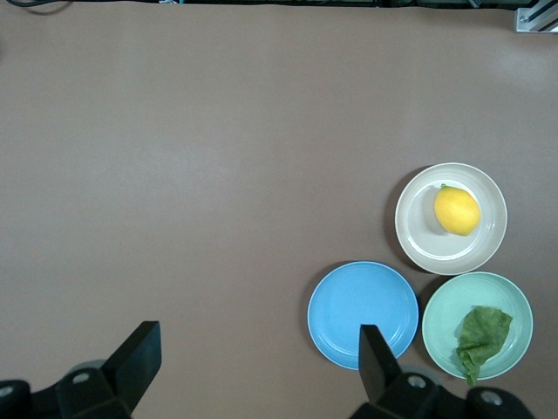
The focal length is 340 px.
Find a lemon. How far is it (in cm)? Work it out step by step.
Location: (456, 211)
Opposite edges: (451, 232), (462, 190)
Size in pixels = √((462 − 451)² + (232 − 190)²) = 43 px
Actual size ≈ 7.2 cm
Depth = focal length × actual size ÷ size in pixels = 340 × 7.2 ÷ 43 = 56.9 cm
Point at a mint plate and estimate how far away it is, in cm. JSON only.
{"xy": [444, 311], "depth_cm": 60.2}
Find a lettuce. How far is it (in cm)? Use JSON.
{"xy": [479, 339], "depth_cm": 59.3}
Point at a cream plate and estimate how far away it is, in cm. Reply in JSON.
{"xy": [419, 236], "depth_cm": 60.6}
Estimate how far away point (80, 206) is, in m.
0.617
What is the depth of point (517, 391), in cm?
62.5
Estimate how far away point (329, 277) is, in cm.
60.3
